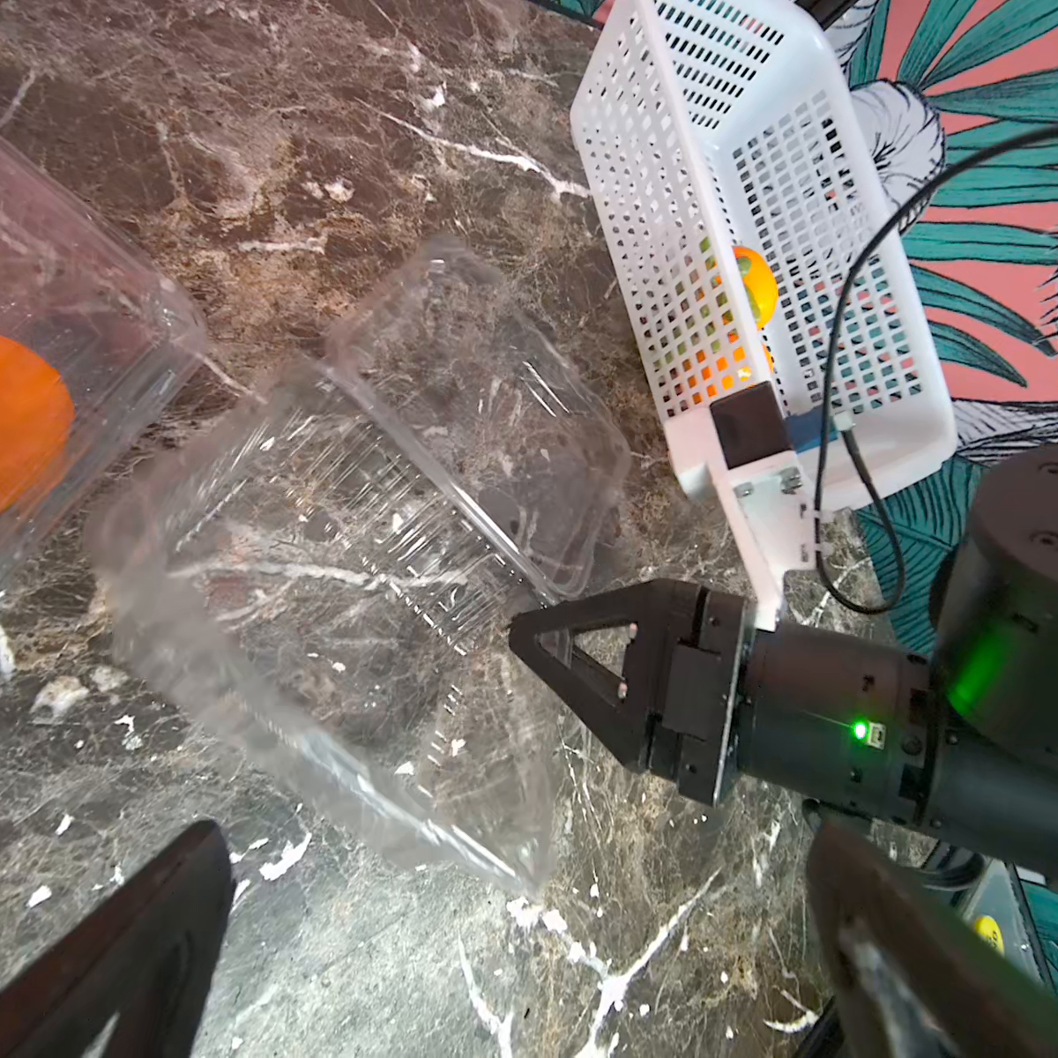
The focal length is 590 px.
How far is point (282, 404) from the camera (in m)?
0.28
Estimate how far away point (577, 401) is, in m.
0.39
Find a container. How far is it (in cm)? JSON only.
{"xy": [319, 556], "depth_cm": 27.2}
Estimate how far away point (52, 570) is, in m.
0.22
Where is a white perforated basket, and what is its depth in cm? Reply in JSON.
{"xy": [713, 119], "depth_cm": 52.2}
